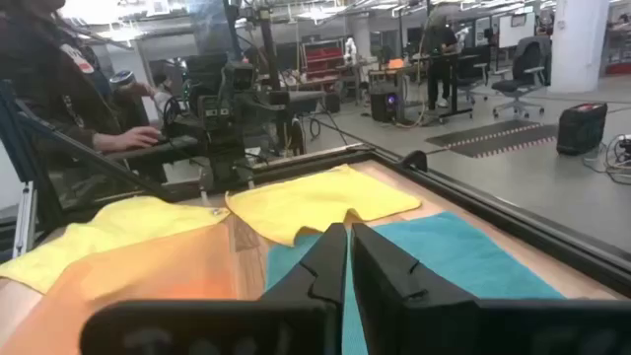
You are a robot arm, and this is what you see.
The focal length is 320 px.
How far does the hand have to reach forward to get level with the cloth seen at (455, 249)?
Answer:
Around 25.1 cm forward.
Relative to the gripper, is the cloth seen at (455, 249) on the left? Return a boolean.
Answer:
False
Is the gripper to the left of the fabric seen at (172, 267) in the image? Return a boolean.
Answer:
False
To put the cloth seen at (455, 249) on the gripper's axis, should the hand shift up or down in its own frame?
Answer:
It's down in the gripper's frame.
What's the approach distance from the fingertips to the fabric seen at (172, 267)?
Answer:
Around 25.5 cm forward.
